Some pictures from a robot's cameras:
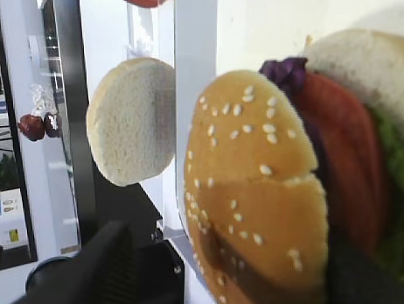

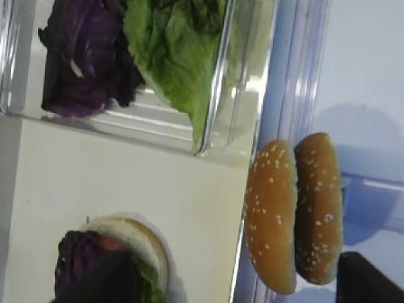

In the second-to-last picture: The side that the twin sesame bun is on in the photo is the left.
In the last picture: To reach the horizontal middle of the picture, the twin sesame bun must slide left.
